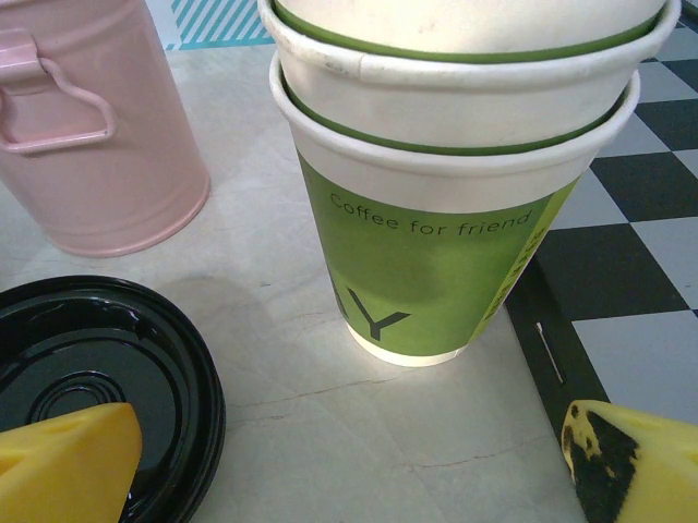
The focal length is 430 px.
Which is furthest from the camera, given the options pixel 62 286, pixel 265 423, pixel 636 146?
pixel 636 146

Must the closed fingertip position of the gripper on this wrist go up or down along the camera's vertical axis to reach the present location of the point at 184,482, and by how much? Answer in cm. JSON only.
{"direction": "down", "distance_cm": 2.5}

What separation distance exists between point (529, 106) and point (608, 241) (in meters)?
0.108

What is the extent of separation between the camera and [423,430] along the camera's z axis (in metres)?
0.156

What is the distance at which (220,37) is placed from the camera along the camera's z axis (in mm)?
400

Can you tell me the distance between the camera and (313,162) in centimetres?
10.2

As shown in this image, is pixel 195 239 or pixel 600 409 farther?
pixel 195 239

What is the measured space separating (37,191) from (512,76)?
7.84 inches

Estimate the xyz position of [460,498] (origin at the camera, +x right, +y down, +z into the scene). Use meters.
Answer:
(0.039, 0.079, 0.142)

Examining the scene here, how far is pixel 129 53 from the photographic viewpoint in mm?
167

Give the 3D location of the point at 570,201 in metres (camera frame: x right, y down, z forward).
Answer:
(0.092, -0.025, 0.172)

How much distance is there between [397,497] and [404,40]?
0.137 meters

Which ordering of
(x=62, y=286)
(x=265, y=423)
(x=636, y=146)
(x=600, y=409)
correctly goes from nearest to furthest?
(x=600, y=409) → (x=62, y=286) → (x=265, y=423) → (x=636, y=146)

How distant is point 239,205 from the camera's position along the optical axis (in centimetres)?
23.8

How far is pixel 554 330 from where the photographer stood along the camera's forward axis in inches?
5.71

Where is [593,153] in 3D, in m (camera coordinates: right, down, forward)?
(0.054, -0.024, 0.093)

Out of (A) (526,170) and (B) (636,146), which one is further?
(B) (636,146)

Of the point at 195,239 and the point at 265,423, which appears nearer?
the point at 265,423

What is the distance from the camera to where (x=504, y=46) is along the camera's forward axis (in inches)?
2.59

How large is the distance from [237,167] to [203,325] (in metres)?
0.112

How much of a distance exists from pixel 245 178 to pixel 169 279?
0.261 feet

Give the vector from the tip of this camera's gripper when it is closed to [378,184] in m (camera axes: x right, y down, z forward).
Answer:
(0.006, -0.052, -0.001)

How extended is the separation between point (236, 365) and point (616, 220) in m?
0.161

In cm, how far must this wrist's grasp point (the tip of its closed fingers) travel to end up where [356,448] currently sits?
6.8

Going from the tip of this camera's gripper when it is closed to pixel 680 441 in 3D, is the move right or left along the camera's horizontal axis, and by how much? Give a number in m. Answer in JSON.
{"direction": "right", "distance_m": 0.055}

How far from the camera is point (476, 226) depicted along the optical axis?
3.85 inches

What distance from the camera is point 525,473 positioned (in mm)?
146
